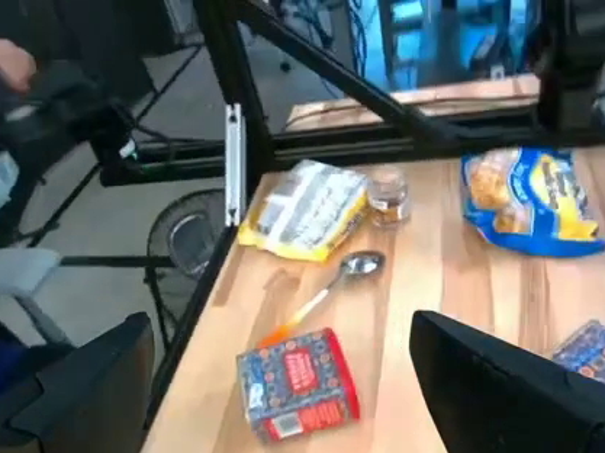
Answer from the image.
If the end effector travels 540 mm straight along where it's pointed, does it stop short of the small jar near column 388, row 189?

no

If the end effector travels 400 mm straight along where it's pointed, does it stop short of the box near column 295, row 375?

no

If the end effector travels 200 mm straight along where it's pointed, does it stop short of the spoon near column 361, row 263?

yes

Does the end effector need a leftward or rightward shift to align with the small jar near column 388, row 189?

My answer: right.

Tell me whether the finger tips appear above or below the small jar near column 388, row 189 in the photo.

In the photo, the finger tips are below the small jar near column 388, row 189.

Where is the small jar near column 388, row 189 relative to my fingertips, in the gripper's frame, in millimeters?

Move the gripper 132 mm to the right, 47 mm down and 377 mm forward.

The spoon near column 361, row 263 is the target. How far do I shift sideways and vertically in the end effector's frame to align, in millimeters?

The alignment correction needed for the spoon near column 361, row 263 in the gripper's own frame is 102 mm to the right and 113 mm down.

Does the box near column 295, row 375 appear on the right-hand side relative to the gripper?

yes

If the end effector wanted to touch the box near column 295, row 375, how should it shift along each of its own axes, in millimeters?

In the end effector's own frame, reaching the box near column 295, row 375 takes a move of 26 mm to the right, 152 mm down and 208 mm forward.

